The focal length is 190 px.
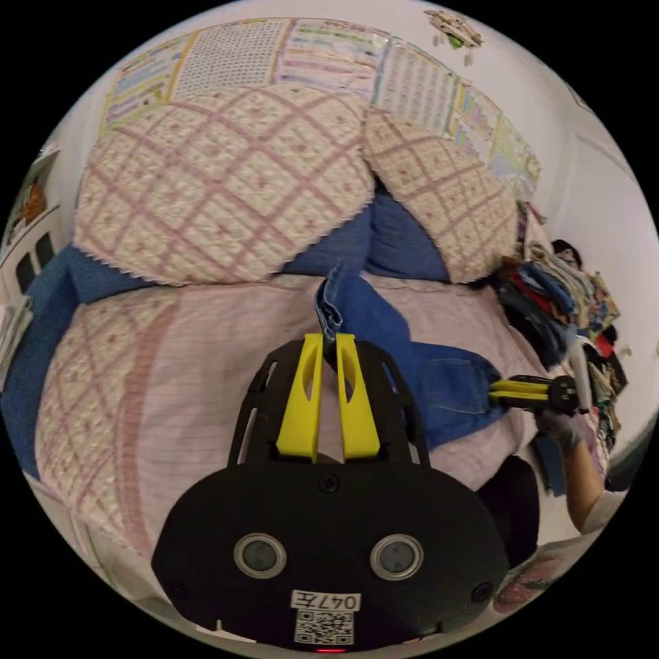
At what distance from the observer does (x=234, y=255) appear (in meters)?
0.442

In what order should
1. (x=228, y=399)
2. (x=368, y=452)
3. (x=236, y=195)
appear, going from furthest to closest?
(x=236, y=195) > (x=228, y=399) > (x=368, y=452)

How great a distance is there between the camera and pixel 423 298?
63.8 cm

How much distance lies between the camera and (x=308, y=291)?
51.6cm

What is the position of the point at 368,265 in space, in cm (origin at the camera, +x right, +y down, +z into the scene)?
(13.7, -26.4, 69.3)

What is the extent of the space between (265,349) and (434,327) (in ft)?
1.588

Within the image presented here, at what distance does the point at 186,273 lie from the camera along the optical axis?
0.423 m

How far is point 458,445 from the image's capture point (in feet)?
1.024

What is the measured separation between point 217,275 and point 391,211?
59.1 cm

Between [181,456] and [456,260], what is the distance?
1.011 m

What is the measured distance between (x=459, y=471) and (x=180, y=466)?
502 millimetres

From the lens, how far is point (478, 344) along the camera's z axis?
0.544m

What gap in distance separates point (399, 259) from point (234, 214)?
0.558 meters

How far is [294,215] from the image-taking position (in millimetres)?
446

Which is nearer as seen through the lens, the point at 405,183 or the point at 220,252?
the point at 220,252

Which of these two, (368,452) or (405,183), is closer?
(368,452)

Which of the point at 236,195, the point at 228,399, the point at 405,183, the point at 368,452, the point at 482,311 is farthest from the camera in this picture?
the point at 482,311

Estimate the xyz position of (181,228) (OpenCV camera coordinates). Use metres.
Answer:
(-0.381, -0.272, 0.356)

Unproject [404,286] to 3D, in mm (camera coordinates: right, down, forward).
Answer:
(278, -187, 695)

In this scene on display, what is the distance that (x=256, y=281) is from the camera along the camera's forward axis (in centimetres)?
50.3

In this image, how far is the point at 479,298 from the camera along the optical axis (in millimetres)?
771

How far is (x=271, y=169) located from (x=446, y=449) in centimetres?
76.1
